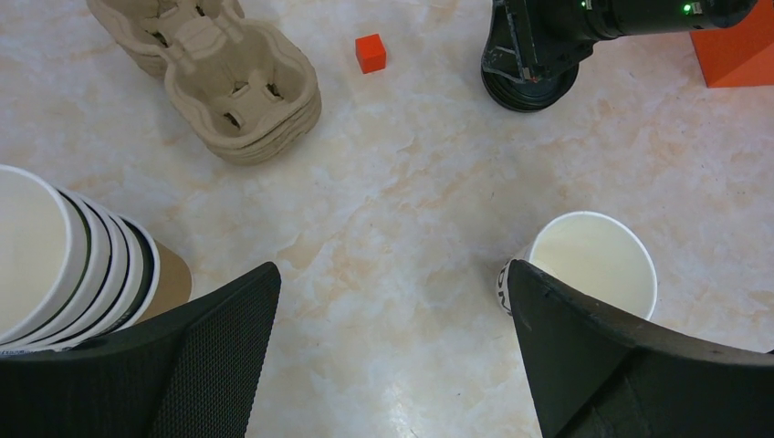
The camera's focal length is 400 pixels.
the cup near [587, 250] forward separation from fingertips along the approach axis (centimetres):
9.4
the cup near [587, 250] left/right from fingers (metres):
0.148 right
